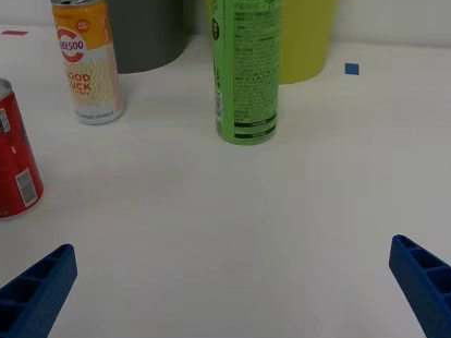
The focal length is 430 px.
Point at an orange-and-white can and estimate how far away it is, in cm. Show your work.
Location: (82, 24)
Edge pixels: (64, 61), (113, 53)
Size in pixels = sqrt((113 - 64)**2 + (61 - 53)**2) = 50 px
Actual size ~ 5.0 cm
Distance = focal length * actual size / size in pixels = 430 * 5.0 / 50 = 43.0 cm
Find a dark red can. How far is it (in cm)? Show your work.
Location: (5, 172)
Edge pixels: (8, 82), (8, 216)
Size in pixels = 216 - 82 = 134 px
Actual size ~ 10.7 cm
Distance = focal length * actual size / size in pixels = 430 * 10.7 / 134 = 34.3 cm
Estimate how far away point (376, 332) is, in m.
0.260
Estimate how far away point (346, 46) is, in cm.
66.7
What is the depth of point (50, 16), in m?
0.749
